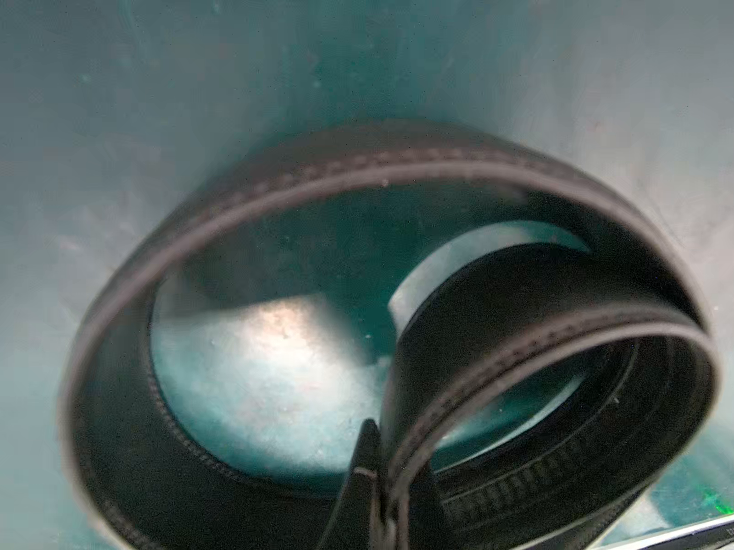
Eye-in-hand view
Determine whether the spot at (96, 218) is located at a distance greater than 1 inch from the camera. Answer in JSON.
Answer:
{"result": true}
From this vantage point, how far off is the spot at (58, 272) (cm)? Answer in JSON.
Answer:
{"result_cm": 7.6}
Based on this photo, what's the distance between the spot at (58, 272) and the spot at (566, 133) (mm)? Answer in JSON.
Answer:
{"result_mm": 128}
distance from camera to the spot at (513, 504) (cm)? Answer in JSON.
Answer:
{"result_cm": 12.6}
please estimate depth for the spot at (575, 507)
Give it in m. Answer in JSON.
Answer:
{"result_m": 0.116}
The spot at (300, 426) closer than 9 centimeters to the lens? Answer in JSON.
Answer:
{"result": false}
